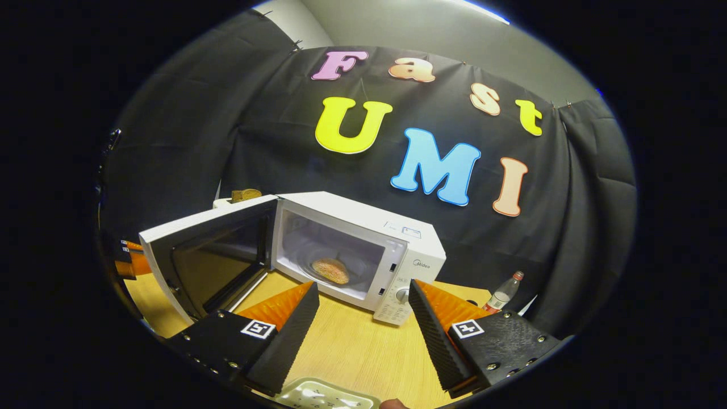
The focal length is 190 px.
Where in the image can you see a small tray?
[326,396]

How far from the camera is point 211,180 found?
0.733 metres

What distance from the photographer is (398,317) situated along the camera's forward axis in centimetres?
34.1

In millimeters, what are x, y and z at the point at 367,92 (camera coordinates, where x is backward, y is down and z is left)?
(-716, -642, -12)

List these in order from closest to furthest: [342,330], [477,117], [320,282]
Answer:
1. [342,330]
2. [320,282]
3. [477,117]

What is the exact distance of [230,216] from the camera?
25.6cm

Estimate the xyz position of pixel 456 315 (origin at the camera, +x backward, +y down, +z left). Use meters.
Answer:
(-0.080, 0.071, -0.054)

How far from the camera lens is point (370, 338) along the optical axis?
0.984ft

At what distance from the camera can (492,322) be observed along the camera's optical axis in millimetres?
57

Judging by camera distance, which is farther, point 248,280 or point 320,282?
point 320,282

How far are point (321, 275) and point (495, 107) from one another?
110.2 centimetres

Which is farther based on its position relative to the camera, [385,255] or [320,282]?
[320,282]

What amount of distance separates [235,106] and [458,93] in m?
1.211

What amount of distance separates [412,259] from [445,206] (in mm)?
474

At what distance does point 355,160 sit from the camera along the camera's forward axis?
75.9cm

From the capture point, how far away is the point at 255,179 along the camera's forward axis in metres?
0.819

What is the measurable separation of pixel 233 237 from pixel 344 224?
22.6cm

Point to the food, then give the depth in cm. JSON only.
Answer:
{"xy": [330, 271], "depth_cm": 44.2}

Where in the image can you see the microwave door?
(204,258)

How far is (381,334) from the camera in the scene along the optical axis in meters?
0.318
